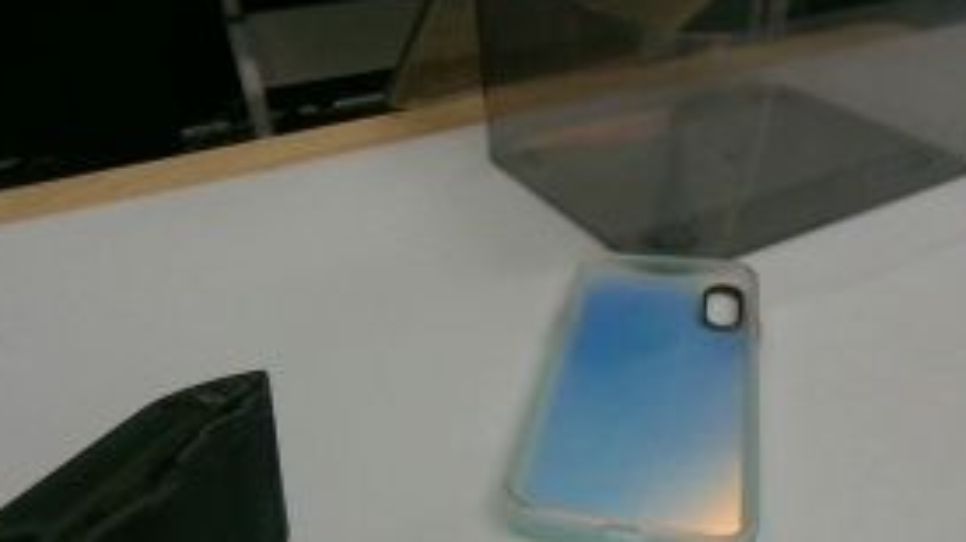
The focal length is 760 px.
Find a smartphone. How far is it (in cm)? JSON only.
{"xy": [631, 480], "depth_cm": 23.1}
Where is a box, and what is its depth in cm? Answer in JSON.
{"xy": [729, 96], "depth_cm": 28.3}
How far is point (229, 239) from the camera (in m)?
0.35
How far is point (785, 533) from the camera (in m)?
0.22
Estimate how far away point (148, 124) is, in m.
1.50
